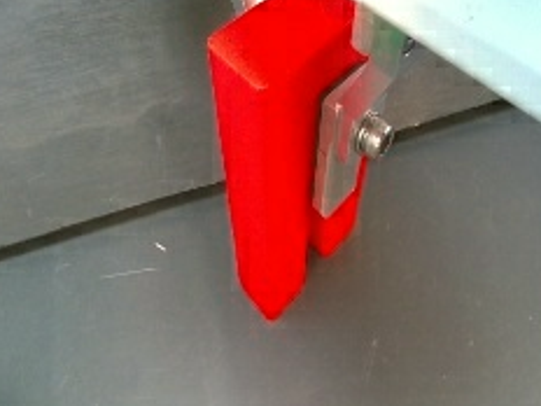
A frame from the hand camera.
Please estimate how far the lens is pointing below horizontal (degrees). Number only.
47
